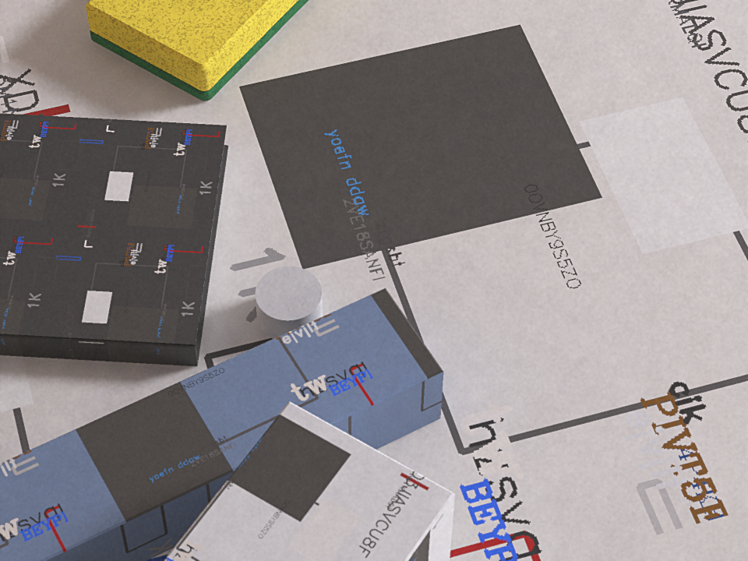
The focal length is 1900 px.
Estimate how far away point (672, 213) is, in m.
0.85
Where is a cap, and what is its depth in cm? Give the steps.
Location: (287, 300)
Opposite edges: (256, 311), (318, 283)
Span in pixels = √((318 − 256)² + (311 − 283)²) = 68 px
Real span ≈ 2.9 cm
Depth = focal length × real span / span in pixels = 1900 × 2.9 / 68 = 81.0 cm
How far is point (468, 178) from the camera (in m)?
0.86
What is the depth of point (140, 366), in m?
0.80
